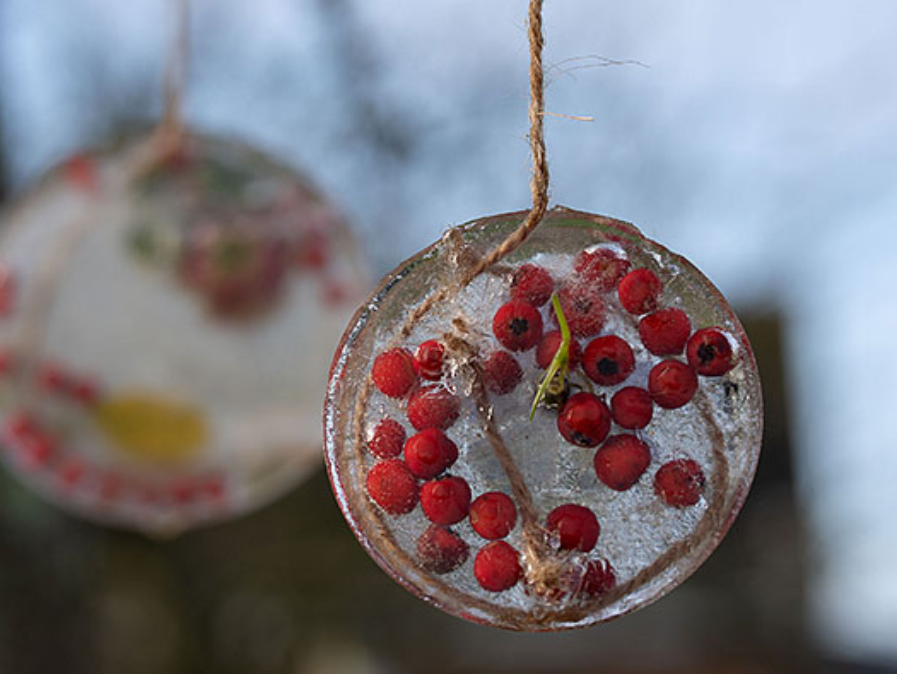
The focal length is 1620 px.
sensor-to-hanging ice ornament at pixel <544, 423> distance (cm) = 31.6
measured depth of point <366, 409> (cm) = 31.9
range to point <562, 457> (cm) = 31.6
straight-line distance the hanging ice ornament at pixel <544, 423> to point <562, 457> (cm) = 0.8
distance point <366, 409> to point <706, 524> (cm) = 7.0
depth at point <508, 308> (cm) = 31.2
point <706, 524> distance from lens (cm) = 31.6
